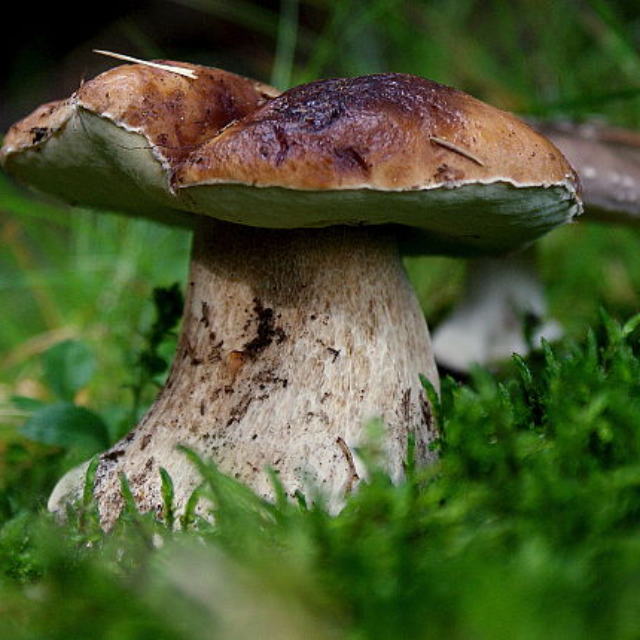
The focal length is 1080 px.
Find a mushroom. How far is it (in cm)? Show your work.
Location: (296, 264)
Edge pixels: (51, 500), (484, 103)
Apparent size = sqrt((484 - 51)^2 + (500 - 103)^2) = 587 px
True size: about 14.1 cm
Distance = focal length * true size / apparent size = 1080 * 14.1 / 587 = 25.9 cm
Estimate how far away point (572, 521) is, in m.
0.20
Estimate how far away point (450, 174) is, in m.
0.23
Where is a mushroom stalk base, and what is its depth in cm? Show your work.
Location: (283, 368)
Edge pixels: (101, 511), (405, 276)
Apparent size = sqrt((405 - 101)^2 + (511 - 276)^2) = 384 px
True size: about 9.6 cm
Distance = focal length * true size / apparent size = 1080 * 9.6 / 384 = 27.0 cm
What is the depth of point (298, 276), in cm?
27.0
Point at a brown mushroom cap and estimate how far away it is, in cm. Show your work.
Location: (299, 155)
Edge pixels: (9, 133), (576, 182)
Apparent size = sqrt((576 - 9)^2 + (182 - 133)^2) = 569 px
True size: about 12.5 cm
Distance = focal length * true size / apparent size = 1080 * 12.5 / 569 = 23.7 cm
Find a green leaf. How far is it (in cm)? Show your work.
Location: (67, 427)
Edge pixels: (24, 423), (107, 432)
Apparent size = sqrt((107 - 24)^2 + (432 - 423)^2) = 83 px
True size: about 2.3 cm
Distance = focal length * true size / apparent size = 1080 * 2.3 / 83 = 29.9 cm
